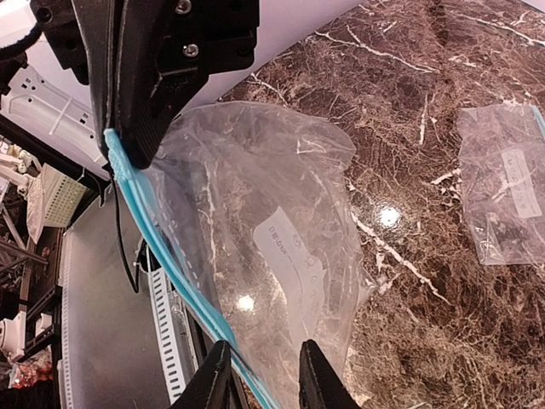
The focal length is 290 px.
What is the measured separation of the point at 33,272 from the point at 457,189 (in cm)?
378.6

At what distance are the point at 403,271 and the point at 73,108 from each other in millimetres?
464

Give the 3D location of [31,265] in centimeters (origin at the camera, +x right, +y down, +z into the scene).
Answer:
(-271.1, 69.9, 258.7)

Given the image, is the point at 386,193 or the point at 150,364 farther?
the point at 150,364

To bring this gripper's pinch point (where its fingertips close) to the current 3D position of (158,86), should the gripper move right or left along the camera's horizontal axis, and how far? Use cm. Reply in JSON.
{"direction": "left", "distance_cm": 4.2}

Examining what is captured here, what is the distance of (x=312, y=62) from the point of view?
0.48 m

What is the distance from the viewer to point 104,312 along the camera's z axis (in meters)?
0.49

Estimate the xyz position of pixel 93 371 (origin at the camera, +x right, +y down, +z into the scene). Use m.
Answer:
(-0.334, 0.323, 0.437)

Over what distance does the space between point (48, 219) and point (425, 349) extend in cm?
89.5

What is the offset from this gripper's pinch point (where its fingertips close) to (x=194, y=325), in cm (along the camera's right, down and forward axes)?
(-9.6, 11.1, 27.4)

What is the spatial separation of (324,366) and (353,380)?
222 mm

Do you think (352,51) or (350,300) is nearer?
(350,300)

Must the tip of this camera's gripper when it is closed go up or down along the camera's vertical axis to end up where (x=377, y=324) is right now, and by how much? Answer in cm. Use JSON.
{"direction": "down", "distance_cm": 6.5}

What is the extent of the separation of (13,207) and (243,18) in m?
4.08

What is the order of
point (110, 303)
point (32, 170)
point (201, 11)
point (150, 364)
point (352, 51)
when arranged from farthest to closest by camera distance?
point (32, 170) → point (110, 303) → point (352, 51) → point (150, 364) → point (201, 11)

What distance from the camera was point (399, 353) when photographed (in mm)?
232

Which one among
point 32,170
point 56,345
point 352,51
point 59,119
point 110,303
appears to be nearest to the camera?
point 59,119

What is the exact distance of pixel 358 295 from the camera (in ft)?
0.92

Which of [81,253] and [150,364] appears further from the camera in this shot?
[81,253]

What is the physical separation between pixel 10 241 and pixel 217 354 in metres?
3.75

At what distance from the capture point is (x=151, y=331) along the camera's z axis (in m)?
0.40

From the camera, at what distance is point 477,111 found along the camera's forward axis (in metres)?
0.28

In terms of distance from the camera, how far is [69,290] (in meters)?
0.60

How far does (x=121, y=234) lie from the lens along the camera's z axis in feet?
1.82

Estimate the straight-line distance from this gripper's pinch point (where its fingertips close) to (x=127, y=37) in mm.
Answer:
111

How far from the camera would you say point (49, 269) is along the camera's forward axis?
2.57 metres

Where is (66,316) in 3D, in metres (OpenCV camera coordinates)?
(-0.483, 0.272, 0.565)
